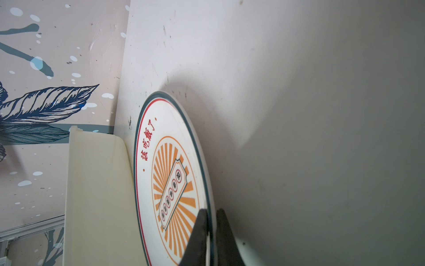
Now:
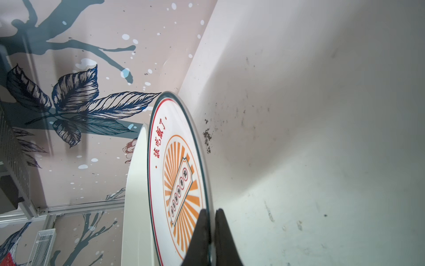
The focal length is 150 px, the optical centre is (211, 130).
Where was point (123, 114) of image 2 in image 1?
[56, 116]
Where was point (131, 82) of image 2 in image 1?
[52, 74]
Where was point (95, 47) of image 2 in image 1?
out of view
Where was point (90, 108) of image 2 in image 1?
[3, 114]
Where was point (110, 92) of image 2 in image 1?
[24, 91]
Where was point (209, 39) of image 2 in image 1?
[135, 10]
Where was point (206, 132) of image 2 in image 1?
hidden
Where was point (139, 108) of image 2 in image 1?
[75, 106]
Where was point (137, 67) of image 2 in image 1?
[53, 55]
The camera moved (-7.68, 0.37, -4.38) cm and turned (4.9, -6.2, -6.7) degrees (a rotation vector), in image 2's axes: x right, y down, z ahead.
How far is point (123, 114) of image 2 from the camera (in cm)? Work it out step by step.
Same point in image 1: (56, 116)
Lens distortion: small
Corrected for the turn = (56, 116) rotated by (-4.9, 6.2, 6.7) degrees = (89, 114)
Disparity in x = 89 - 123 = -34 px
Pixels from centre = 89 - 211 = -122 px
Depth = (focal length * move right - pixels from centre * move ahead) / disparity = (150 * (-7.68) - (-122) * (-4.38)) / (-34) = (-1152 - 534.36) / (-34) = -1686.36 / (-34) = 49.6 cm
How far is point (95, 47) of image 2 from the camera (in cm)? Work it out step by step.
Same point in image 1: out of view, so can't triangulate
Depth by eye: about 34.0 cm
